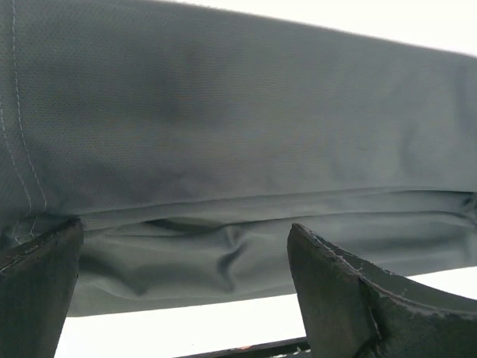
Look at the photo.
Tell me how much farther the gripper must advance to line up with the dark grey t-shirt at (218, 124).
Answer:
Estimated 0.054 m.
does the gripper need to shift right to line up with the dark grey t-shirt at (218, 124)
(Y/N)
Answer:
Y.
